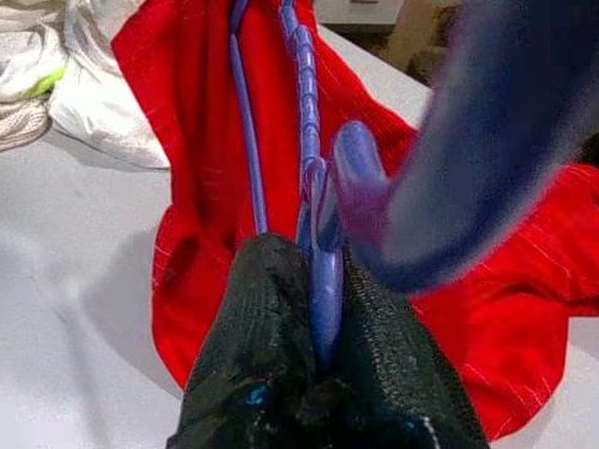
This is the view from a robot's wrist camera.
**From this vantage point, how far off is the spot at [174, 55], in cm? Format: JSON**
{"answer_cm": 21.3}

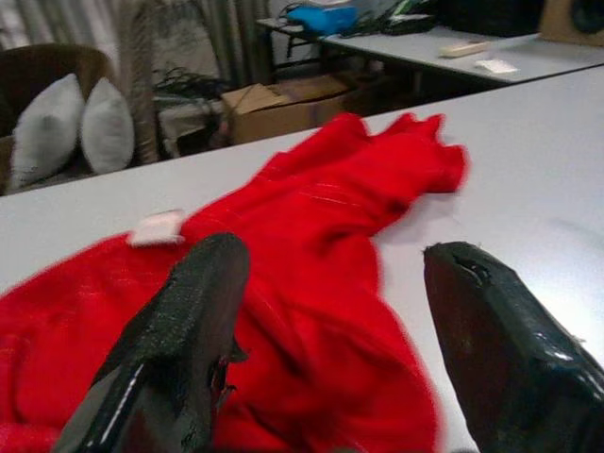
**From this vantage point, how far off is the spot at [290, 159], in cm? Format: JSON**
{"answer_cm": 40.0}

